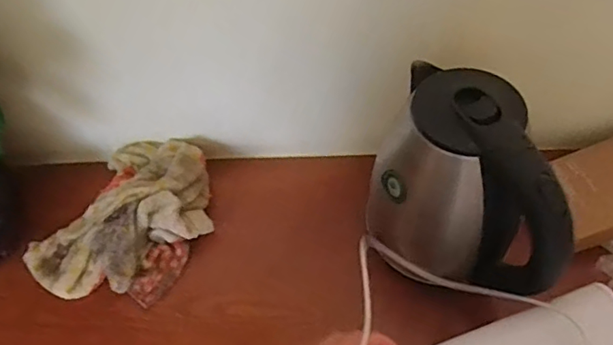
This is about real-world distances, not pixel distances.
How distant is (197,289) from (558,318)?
0.360 meters

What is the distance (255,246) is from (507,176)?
1.018 feet

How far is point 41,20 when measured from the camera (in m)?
0.591

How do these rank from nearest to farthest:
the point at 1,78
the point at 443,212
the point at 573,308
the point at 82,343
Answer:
the point at 573,308 < the point at 443,212 < the point at 82,343 < the point at 1,78

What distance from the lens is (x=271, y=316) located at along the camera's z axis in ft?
1.839

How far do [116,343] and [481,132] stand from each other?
41.6 centimetres

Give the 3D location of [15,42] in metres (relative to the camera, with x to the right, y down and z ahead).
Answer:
(-0.324, -0.144, 0.593)

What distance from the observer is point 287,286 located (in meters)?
0.580

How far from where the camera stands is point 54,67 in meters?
0.628

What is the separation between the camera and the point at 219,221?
63.4cm

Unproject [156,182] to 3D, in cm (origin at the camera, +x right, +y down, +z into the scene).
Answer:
(-17.1, 1.1, 60.5)

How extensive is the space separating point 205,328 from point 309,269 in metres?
0.127

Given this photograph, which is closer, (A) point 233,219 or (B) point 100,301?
(B) point 100,301

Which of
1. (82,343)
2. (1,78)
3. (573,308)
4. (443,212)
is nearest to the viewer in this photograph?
(573,308)

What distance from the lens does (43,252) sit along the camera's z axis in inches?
23.69

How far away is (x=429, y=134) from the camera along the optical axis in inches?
16.97

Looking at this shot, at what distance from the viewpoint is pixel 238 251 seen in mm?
614

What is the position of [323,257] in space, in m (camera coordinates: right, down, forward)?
(0.019, 0.095, 0.594)

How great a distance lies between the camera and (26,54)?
1.986 feet

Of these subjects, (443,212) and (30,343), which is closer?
(443,212)

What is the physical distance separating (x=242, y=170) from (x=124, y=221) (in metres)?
0.162

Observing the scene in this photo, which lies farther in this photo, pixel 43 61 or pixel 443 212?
pixel 43 61

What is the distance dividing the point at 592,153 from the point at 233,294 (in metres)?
0.430
